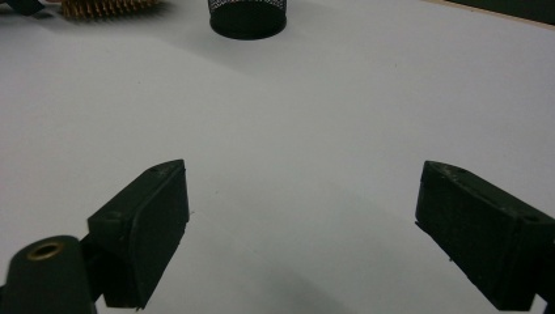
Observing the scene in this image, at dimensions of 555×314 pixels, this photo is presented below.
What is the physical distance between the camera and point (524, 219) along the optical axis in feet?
0.204

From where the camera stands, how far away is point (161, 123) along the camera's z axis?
0.204m

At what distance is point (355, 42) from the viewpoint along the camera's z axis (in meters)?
0.286

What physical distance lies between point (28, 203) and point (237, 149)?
0.401 ft

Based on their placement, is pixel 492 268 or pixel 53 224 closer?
pixel 492 268

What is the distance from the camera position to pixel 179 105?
0.218m

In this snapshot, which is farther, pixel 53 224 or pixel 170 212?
pixel 53 224

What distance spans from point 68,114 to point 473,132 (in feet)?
0.971

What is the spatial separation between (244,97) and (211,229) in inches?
4.47

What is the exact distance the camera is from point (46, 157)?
0.594 ft

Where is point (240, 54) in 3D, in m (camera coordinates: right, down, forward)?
(-0.035, -0.096, 0.267)

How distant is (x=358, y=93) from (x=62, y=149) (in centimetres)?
21.8

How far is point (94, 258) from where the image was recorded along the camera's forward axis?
6.0 centimetres

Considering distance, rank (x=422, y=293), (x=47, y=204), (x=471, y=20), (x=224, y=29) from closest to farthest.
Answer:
(x=422, y=293), (x=47, y=204), (x=224, y=29), (x=471, y=20)

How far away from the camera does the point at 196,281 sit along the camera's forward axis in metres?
0.134

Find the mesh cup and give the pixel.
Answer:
[246,16]

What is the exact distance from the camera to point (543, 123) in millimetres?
213

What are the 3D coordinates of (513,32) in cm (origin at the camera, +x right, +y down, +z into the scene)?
(25.7, -13.5, 30.7)
